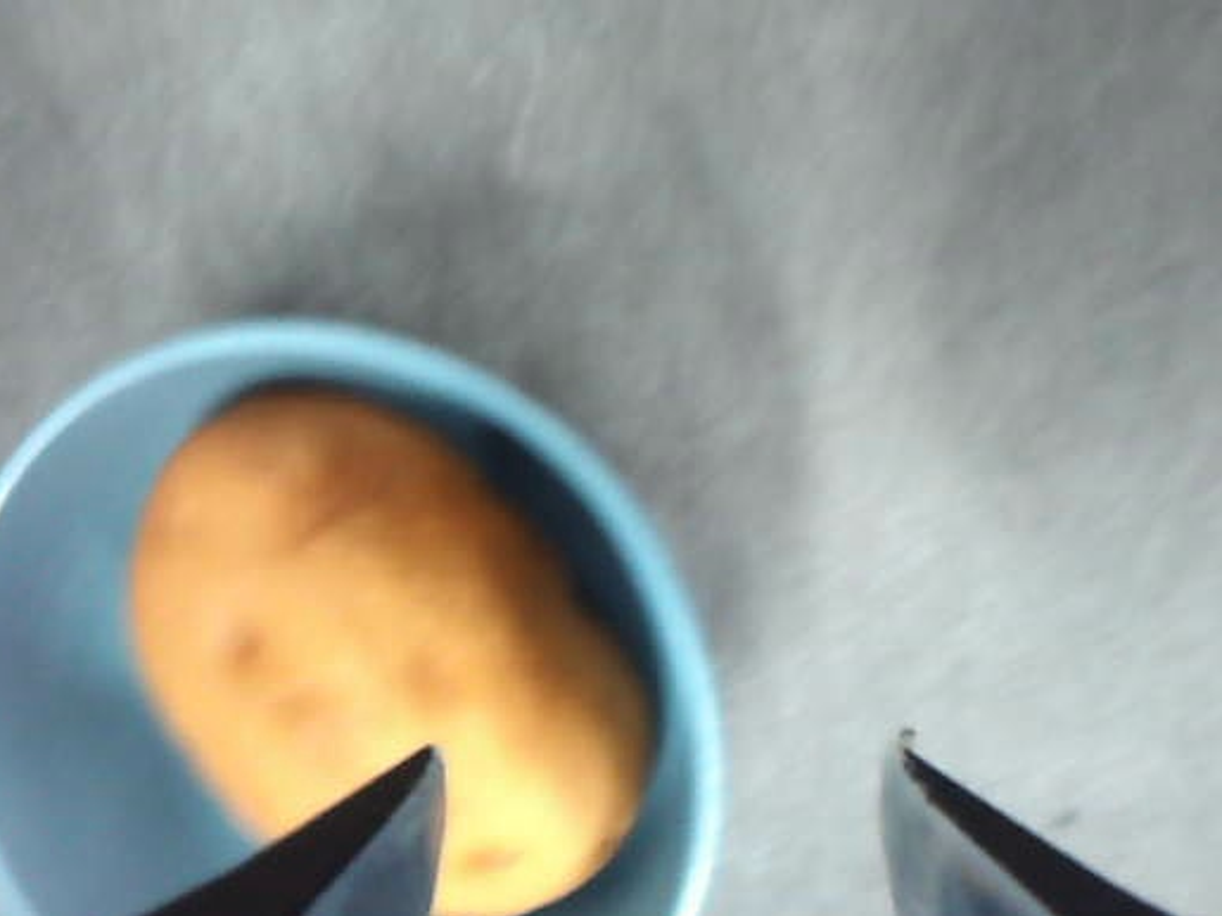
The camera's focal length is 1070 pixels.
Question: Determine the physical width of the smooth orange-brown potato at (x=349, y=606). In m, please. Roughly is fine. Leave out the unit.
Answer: 0.06

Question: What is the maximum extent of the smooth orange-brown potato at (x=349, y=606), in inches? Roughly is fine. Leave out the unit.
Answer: 4

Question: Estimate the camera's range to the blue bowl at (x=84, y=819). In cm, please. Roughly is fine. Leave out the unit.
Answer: 18

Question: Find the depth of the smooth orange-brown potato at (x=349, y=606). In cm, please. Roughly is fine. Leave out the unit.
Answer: 15

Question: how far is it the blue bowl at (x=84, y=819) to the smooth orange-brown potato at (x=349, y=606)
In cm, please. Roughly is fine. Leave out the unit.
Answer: 7

